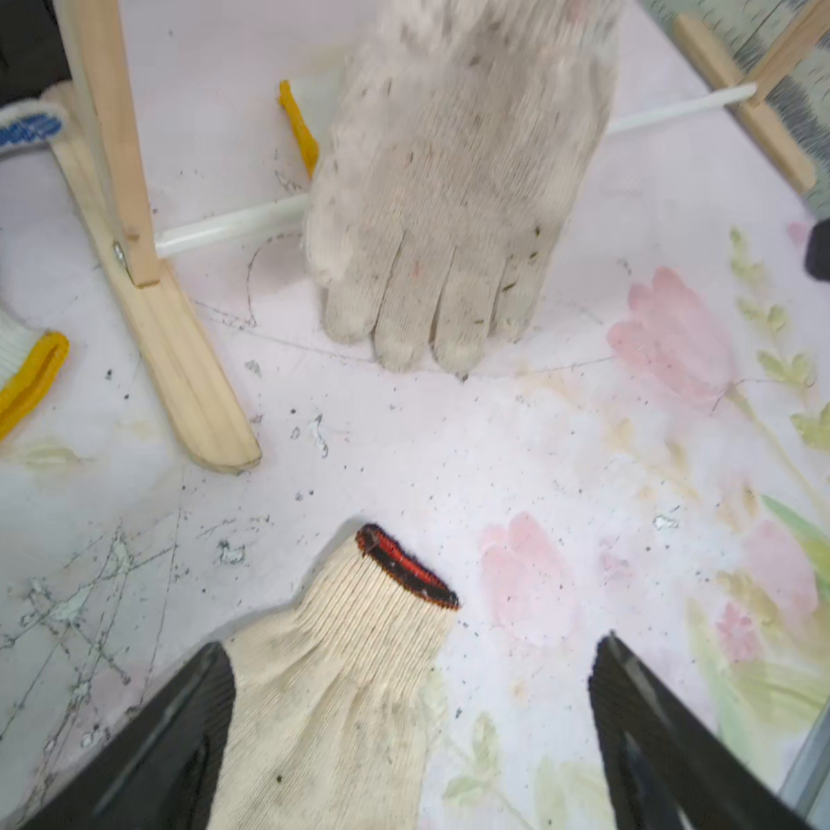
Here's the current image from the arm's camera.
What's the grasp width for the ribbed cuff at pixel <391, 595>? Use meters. 0.066 m
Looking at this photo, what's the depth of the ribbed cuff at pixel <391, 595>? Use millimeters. 225 mm
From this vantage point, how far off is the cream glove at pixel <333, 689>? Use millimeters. 209 mm
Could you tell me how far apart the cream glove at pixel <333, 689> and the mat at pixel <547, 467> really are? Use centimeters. 15.9 cm
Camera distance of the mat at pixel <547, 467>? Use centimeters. 27.7 cm
